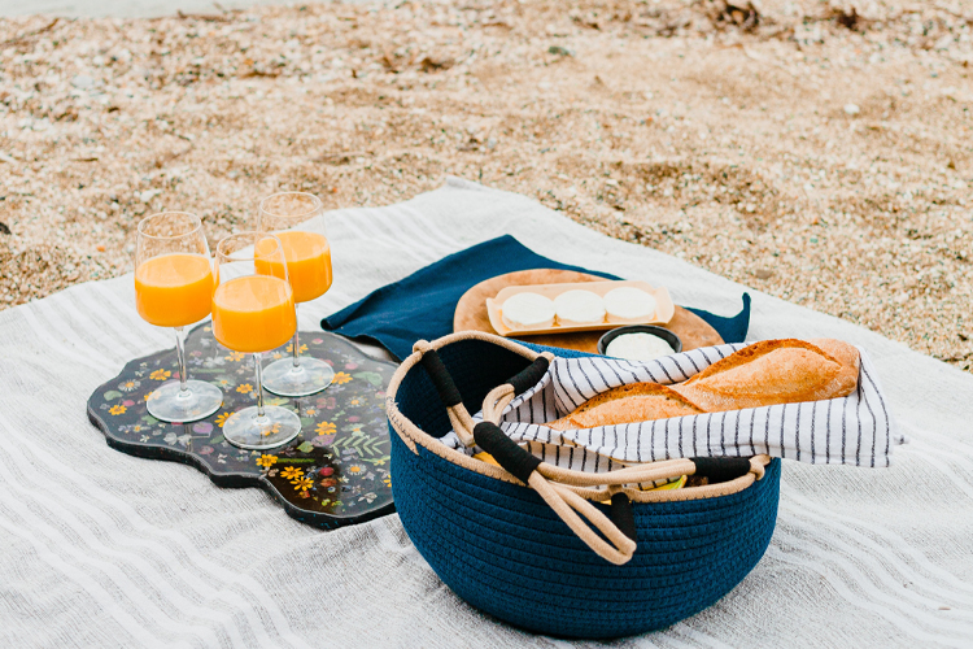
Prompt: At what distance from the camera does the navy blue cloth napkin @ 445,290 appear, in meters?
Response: 1.645 meters.

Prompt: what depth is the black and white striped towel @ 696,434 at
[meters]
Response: 1.026 meters.

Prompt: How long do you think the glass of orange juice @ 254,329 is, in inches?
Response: 7.7 inches.

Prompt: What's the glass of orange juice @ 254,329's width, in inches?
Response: 3.0 inches.

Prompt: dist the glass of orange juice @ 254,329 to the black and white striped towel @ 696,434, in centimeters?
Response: 40.7 centimeters.

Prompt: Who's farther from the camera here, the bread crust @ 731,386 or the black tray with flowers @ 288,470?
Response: The black tray with flowers.

